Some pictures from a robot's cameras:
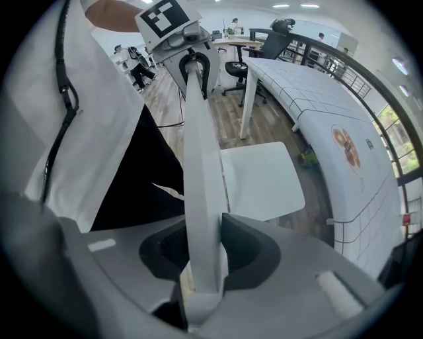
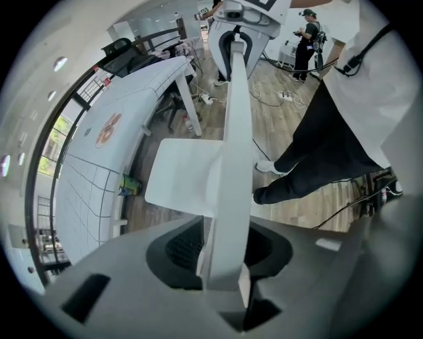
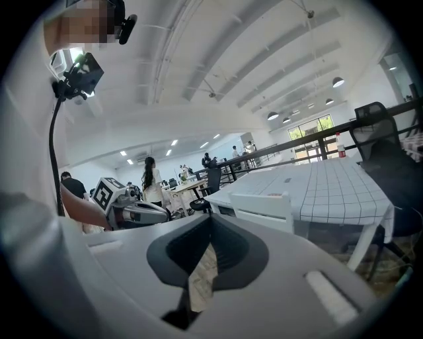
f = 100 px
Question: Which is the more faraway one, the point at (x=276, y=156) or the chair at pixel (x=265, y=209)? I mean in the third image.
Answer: The point at (x=276, y=156) is the more distant one.

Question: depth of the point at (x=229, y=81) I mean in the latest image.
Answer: About 275.5 centimetres from the camera.

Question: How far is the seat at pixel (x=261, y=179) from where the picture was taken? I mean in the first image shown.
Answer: I'd say 46.9 centimetres.

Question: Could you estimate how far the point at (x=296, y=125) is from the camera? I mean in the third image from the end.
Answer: 91.8 centimetres or so.

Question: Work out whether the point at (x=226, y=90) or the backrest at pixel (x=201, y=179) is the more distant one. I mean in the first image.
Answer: the point at (x=226, y=90)

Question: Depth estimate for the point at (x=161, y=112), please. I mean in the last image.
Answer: Roughly 272.4 centimetres.

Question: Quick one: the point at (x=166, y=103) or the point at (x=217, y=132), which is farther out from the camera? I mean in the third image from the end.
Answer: Probably the point at (x=166, y=103).

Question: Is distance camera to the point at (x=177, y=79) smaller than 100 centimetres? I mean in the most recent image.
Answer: no

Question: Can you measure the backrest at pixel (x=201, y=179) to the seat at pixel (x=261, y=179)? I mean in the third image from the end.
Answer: roughly 46.4 centimetres

